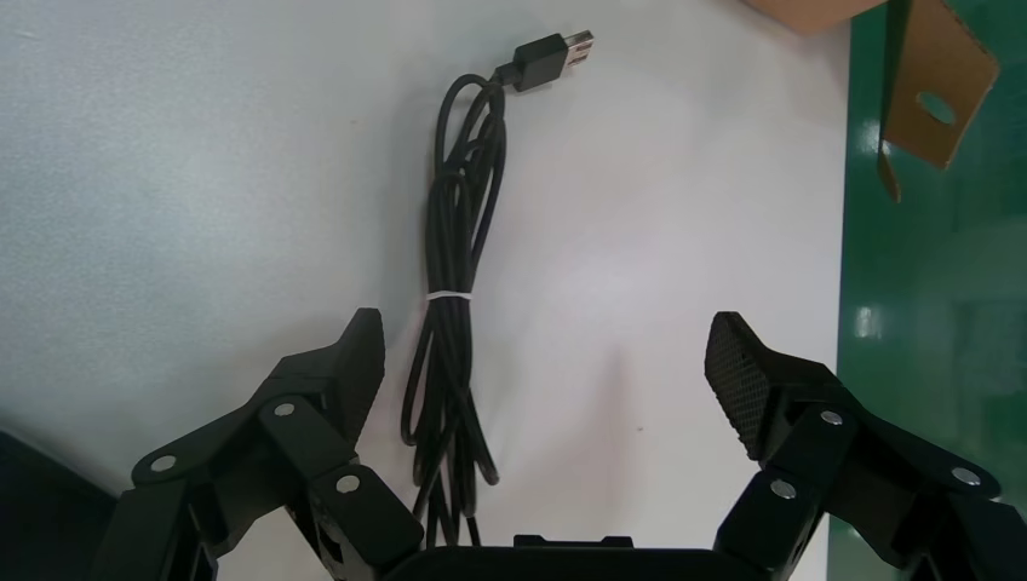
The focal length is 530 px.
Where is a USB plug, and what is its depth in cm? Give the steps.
Pixel: (556, 57)
Edges: (537, 40), (553, 80)
Apparent span = √((553 − 537)² + (80 − 40)²) = 43 px
Actual span ≈ 1.6 cm
Depth = focal length × actual span ÷ apparent span = 530 × 1.6 ÷ 43 = 19.7 cm
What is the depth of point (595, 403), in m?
0.206
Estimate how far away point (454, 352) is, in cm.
16.9
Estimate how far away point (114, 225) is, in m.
0.150
